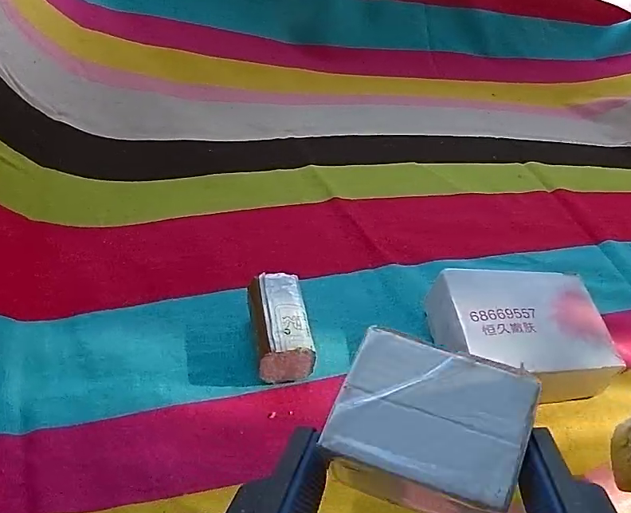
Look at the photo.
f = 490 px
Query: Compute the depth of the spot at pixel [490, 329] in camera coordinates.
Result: Roughly 212 millimetres
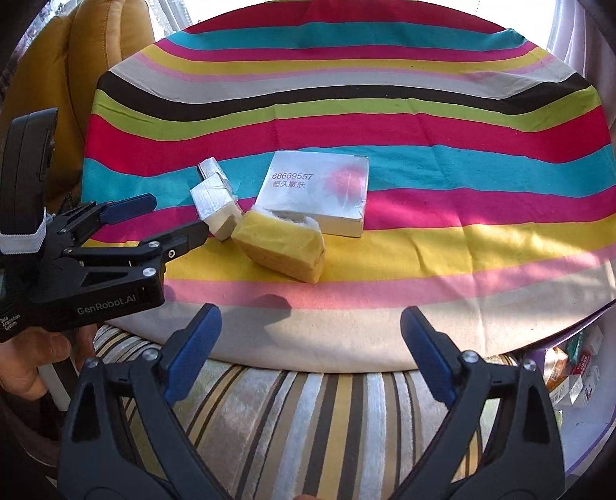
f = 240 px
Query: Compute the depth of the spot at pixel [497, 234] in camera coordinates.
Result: Roughly 179 millimetres
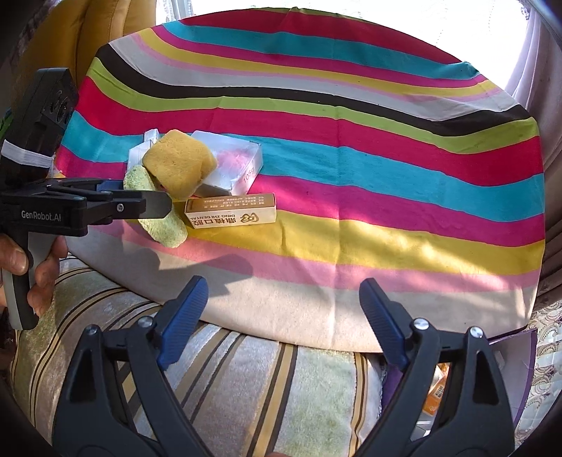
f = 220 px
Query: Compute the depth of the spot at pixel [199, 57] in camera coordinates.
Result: Roughly 374 millimetres
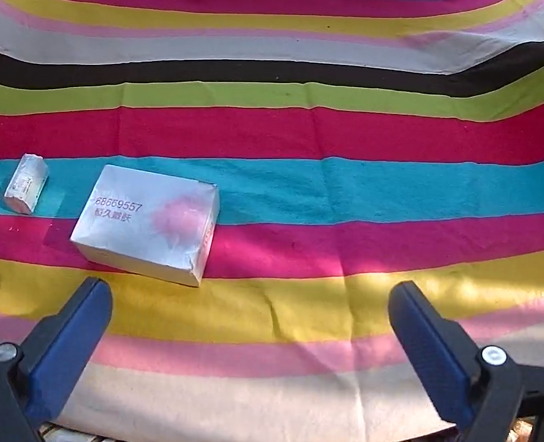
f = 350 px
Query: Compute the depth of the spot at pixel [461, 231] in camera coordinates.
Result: Roughly 264 millimetres
